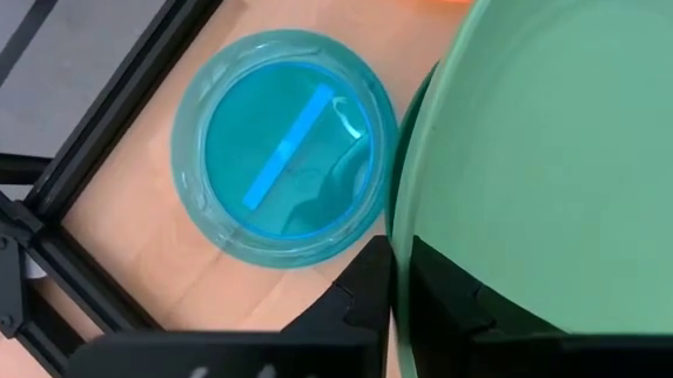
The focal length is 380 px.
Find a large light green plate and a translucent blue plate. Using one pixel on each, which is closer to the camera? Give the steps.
Large light green plate: pixel (565, 182), depth ≈ 12.9 cm
Translucent blue plate: pixel (283, 136), depth ≈ 26.4 cm
Depths: 12.9 < 26.4
Answer: large light green plate
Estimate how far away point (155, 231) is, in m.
0.280
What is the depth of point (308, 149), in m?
0.261
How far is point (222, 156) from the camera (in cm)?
27.0
